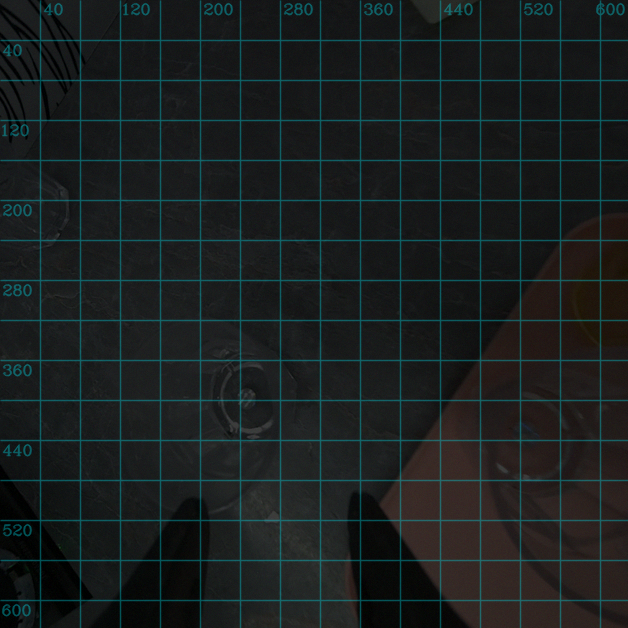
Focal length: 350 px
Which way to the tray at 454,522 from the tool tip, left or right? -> Hmm, right.
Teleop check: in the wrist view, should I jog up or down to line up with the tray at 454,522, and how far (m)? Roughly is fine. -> Nudge it 0.11m down.
